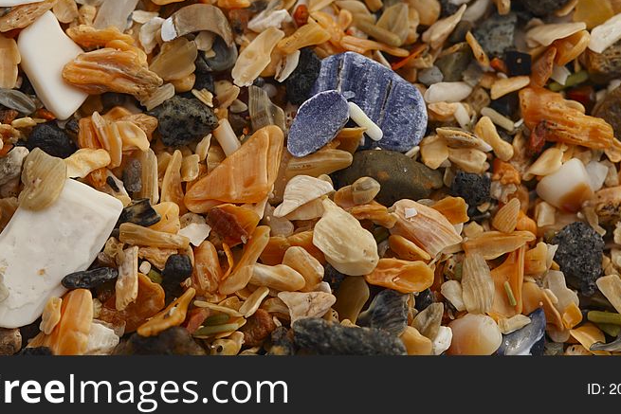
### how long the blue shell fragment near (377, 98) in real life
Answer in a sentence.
In real life, the blue shell fragment near (377, 98) is about 1.1cm long.

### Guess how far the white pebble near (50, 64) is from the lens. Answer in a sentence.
The distance between the lens and the white pebble near (50, 64) is 12.3cm.

